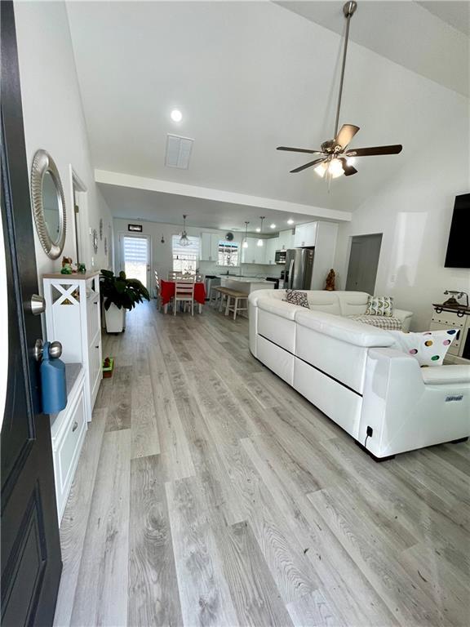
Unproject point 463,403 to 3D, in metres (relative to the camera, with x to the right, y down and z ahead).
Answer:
(1.52, 0.60, 1.68)

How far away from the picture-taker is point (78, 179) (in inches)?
110

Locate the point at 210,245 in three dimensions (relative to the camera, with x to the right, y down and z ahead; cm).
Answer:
(-81, -223, 821)

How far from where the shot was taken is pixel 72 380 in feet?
4.95

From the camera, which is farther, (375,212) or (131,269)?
(131,269)

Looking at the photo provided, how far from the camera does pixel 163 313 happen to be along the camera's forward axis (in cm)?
567

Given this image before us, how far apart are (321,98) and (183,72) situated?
1.73 meters

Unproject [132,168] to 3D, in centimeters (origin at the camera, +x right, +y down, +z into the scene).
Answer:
(-163, -230, 399)

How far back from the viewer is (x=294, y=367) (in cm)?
241

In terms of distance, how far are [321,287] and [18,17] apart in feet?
20.4

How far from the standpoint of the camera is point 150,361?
304 centimetres

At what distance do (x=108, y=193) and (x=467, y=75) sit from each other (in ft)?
18.2

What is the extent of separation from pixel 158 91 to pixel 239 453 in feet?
12.7

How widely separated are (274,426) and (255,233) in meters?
7.84

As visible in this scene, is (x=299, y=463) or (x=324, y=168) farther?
(x=324, y=168)

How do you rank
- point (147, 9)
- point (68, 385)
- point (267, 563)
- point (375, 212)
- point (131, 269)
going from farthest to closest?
point (131, 269), point (375, 212), point (147, 9), point (68, 385), point (267, 563)

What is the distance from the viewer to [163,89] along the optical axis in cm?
292

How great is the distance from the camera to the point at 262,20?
2377 mm

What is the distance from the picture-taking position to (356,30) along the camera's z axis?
8.04 ft

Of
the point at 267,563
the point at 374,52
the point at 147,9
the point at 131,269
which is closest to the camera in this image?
the point at 267,563

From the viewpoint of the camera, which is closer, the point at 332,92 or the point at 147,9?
the point at 147,9

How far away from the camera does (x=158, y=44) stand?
2.51 m

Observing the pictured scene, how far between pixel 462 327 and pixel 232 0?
448 cm
